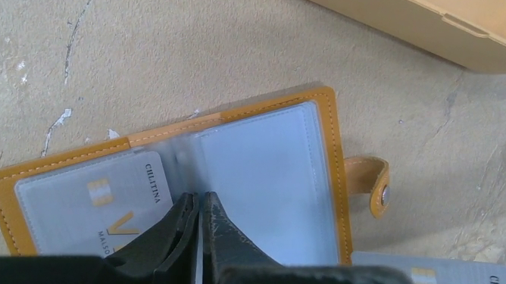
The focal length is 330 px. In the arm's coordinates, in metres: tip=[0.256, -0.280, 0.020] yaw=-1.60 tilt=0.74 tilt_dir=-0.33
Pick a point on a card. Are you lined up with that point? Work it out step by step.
Card: at (93, 202)
Going straight down, the gripper lands at: (196, 194)
Offset right in the image ≈ -0.046 m
Offset up in the image ≈ 0.002 m
Image right, in the arm's axes = (cos(yaw), sin(yaw)) = (cos(-1.60), sin(-1.60)) = (-0.029, -1.000)
Image up, in the arm's axes = (-sin(yaw), cos(yaw)) = (1.000, -0.029)
Move = offset right × image right + offset up × image up = -0.046 × (-0.029, -1.000) + 0.002 × (1.000, -0.029) = (0.003, 0.046) m
New position = tip + move = (0.256, -0.280) + (0.003, 0.046) = (0.259, -0.234) m
Distance to move = √(0.003² + 0.046²) = 0.046 m
Lined up (within 0.02 m)? 0.046 ≥ 0.02, so no
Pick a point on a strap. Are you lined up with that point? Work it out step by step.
Strap: at (365, 168)
Going straight down, the gripper lands at: (196, 194)
Offset right in the image ≈ 0.087 m
Offset up in the image ≈ 0.010 m
Image right, in the arm's axes = (cos(yaw), sin(yaw)) = (cos(-1.60), sin(-1.60)) = (-0.029, -1.000)
Image up, in the arm's axes = (-sin(yaw), cos(yaw)) = (1.000, -0.029)
Move = offset right × image right + offset up × image up = 0.087 × (-0.029, -1.000) + 0.010 × (1.000, -0.029) = (0.007, -0.087) m
New position = tip + move = (0.256, -0.280) + (0.007, -0.087) = (0.263, -0.367) m
Distance to move = √(0.007² + (-0.087)²) = 0.087 m
Lined up (within 0.02 m)? 0.087 ≥ 0.02, so no
